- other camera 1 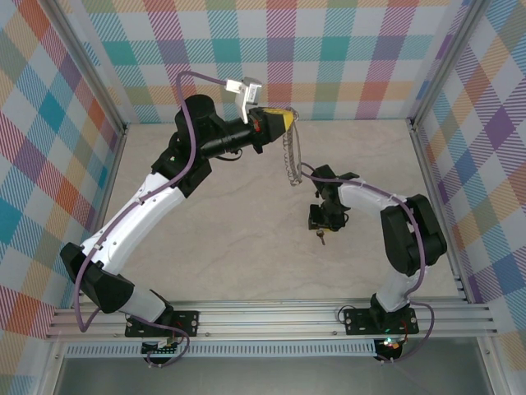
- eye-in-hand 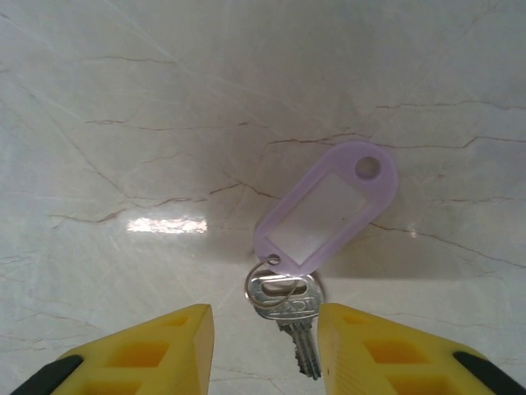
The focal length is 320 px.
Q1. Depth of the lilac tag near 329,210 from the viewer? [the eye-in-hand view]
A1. About 9.3 cm

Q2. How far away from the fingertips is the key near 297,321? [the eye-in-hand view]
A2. About 2.5 cm

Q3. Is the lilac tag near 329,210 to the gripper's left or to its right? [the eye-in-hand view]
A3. Right

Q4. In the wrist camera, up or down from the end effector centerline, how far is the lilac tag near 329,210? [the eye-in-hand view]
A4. Up: 2.8 cm

